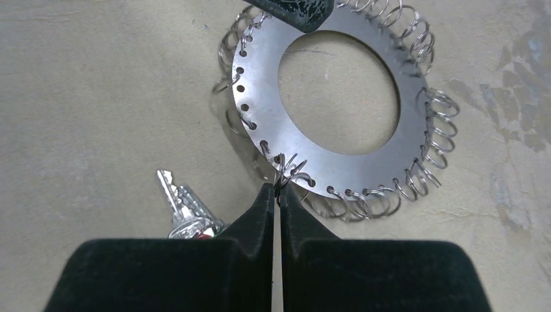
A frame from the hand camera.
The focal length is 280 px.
Does the gap between the lens and the surface at (400, 77) exceed 0.4 m? (Y/N) Answer: N
How far is the surface at (51, 199) from the surface at (400, 77)? Answer: 0.226 m
quick q: the surface at (31, 294) under 0.08 m from the cam? (Y/N) Answer: N
Is the surface at (51, 199) nearer the camera than the surface at (348, 121) is? (Y/N) Answer: Y
